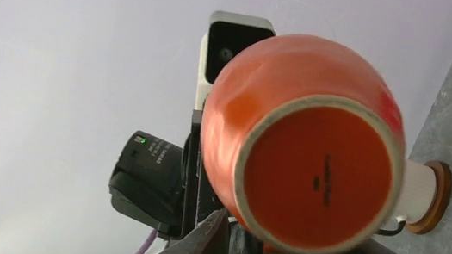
forward distance from fingertips along the approach axis to the brown coaster @ (x=418, y=228): 7.2 inches
end effector lateral offset to the brown coaster @ (x=418, y=228): right 7.5 inches
fingertip distance (the tiny orange cup): 3.0 inches
